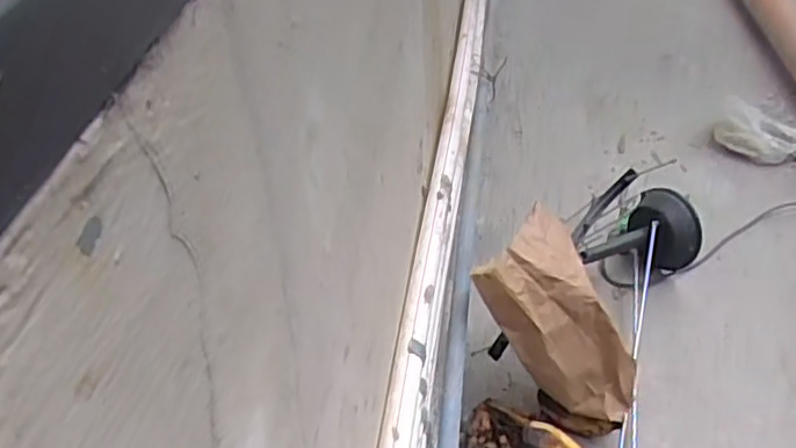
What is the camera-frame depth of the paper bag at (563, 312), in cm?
82.6
